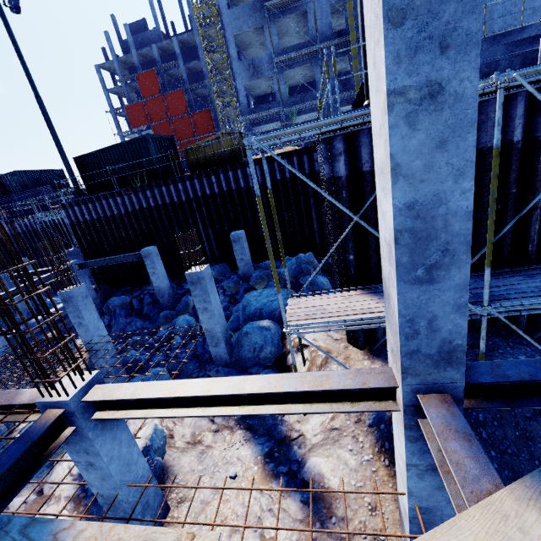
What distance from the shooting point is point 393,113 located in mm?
2027

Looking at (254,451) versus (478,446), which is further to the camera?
(254,451)

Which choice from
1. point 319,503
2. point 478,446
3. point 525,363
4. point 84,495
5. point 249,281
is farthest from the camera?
point 249,281

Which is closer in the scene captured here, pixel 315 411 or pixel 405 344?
pixel 405 344

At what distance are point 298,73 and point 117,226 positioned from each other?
25.2m

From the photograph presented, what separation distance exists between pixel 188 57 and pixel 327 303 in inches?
2444

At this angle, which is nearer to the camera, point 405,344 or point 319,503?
point 405,344

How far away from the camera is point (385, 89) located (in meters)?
2.01

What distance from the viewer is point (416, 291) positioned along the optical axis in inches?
98.6

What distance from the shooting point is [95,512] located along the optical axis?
19.6 ft

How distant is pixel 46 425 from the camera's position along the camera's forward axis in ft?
12.0

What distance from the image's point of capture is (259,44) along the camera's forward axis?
29.4m

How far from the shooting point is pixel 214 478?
20.3ft

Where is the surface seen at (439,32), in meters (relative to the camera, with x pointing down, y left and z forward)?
(-1.60, -1.14, 1.82)

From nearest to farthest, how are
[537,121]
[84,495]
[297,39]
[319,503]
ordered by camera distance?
[319,503]
[537,121]
[84,495]
[297,39]

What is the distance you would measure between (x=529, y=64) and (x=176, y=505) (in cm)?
1242

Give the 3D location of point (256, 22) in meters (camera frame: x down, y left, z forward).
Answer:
(-22.59, 1.27, 24.62)

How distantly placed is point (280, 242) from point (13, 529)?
6043mm

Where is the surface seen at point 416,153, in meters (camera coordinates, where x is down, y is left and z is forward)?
(-0.91, -1.13, 2.10)

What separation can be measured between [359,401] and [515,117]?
21.1 feet

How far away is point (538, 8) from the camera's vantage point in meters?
7.18

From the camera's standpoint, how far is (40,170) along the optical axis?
33.4m

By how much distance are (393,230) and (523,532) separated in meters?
2.22
